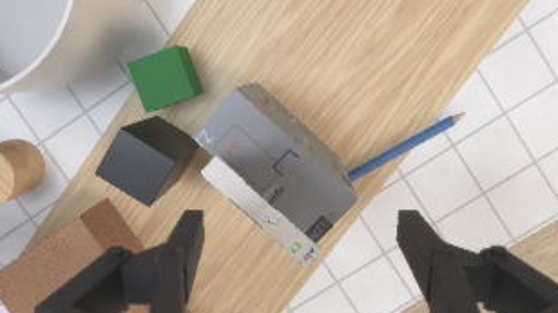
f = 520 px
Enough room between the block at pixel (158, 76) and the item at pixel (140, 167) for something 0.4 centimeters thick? Yes
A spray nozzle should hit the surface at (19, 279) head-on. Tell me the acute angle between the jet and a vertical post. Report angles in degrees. 0°
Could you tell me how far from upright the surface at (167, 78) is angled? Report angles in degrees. 90°
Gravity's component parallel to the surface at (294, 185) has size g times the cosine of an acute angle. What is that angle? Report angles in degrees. 90°
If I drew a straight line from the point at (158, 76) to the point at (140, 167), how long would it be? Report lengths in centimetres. 8.1 centimeters
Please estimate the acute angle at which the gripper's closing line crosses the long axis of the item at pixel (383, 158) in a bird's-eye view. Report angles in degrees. 30°
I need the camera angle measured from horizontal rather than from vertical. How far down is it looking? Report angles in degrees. 80°
